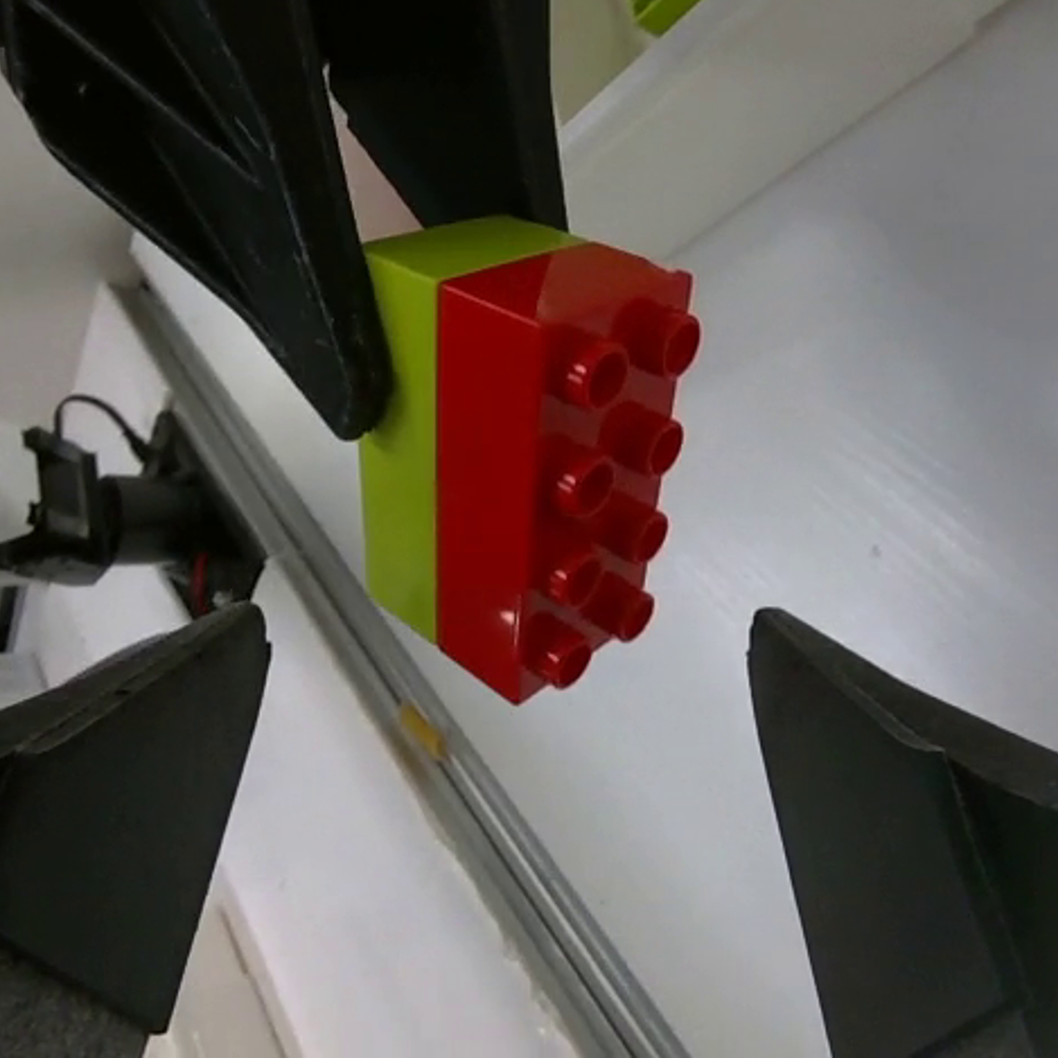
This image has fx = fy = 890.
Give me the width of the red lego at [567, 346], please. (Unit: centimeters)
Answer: Maybe 3.2 centimeters.
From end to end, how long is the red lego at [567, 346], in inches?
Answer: It comes to about 2.5 inches.
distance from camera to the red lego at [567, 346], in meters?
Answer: 0.108 meters or so.
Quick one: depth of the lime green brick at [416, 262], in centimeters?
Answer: Close to 12.0 centimeters.
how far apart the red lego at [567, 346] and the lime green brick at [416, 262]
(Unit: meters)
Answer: It comes to 0.027 meters.
